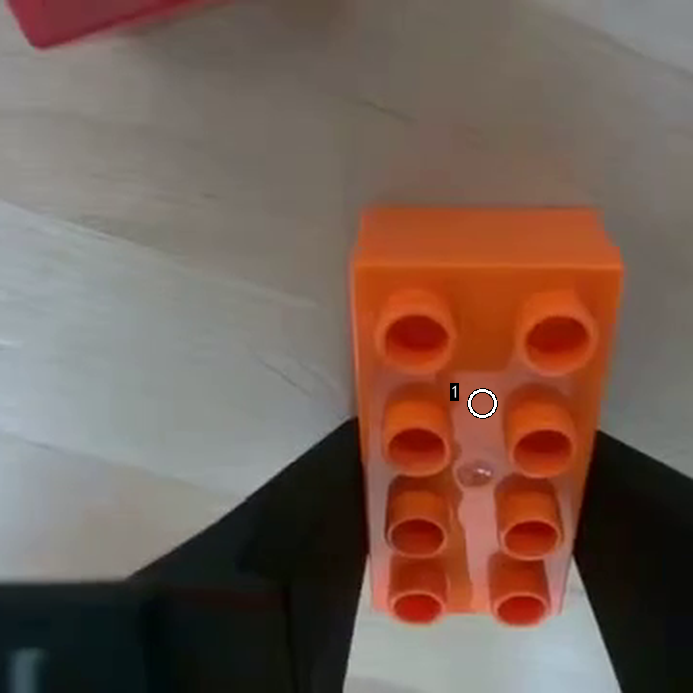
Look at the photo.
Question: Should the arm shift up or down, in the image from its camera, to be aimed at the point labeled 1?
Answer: up

